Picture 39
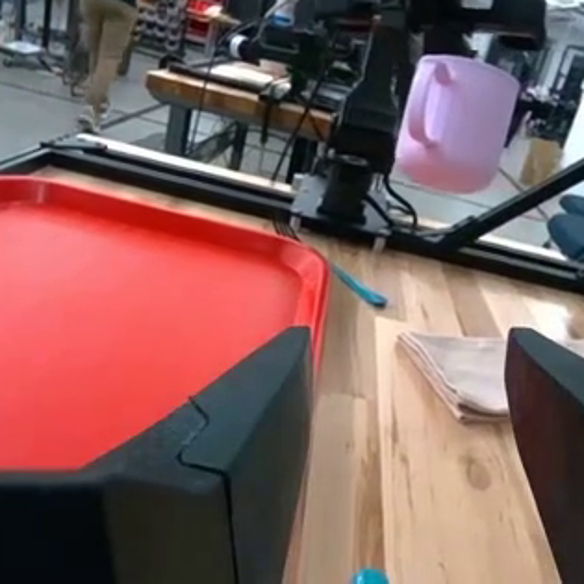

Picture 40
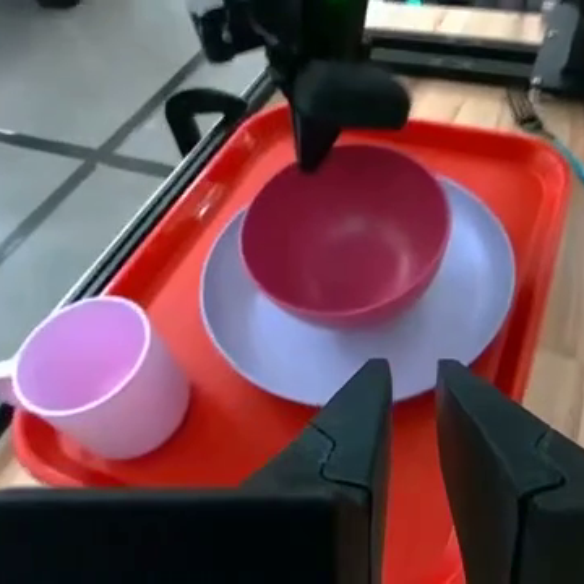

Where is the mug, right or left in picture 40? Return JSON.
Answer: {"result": "left"}
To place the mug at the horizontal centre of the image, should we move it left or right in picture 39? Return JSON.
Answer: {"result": "left"}
